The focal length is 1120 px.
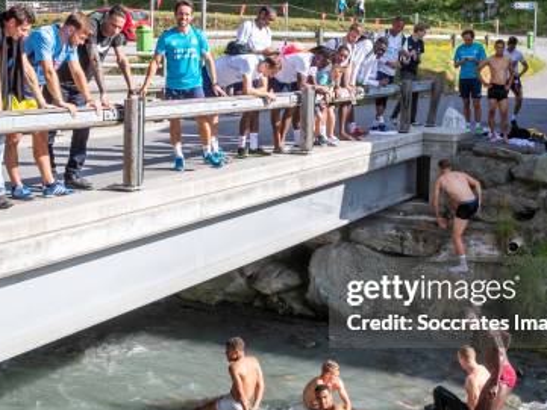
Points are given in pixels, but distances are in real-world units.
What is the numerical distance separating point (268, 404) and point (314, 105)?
3136 millimetres

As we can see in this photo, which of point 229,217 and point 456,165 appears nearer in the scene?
point 229,217

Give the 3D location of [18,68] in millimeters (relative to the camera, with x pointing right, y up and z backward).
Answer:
(-1885, 1010, -8208)

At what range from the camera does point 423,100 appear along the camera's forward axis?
69.1ft

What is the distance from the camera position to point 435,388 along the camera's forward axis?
11.7m

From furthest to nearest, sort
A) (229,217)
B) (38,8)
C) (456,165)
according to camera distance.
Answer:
1. (38,8)
2. (456,165)
3. (229,217)

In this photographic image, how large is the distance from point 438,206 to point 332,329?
2068 millimetres

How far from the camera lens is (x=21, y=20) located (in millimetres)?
7749

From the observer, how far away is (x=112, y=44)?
9.54 metres

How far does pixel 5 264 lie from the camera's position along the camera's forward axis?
22.9 feet

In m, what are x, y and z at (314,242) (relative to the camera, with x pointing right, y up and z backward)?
(0.55, -0.51, -15.02)

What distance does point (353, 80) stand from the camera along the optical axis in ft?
42.6

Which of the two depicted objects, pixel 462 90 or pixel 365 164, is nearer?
pixel 365 164

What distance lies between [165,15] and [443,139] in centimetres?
2433

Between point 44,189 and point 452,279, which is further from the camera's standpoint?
point 452,279

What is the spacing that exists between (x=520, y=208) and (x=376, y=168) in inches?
94.9

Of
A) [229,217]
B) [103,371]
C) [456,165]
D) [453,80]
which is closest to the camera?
[229,217]

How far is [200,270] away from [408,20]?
34.8 metres

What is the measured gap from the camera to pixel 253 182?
9998mm

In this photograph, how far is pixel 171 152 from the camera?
463 inches

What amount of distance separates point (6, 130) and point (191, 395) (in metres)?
5.01

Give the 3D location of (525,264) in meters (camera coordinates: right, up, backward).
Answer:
(3.06, -0.72, -13.66)

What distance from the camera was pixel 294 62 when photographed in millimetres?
12331
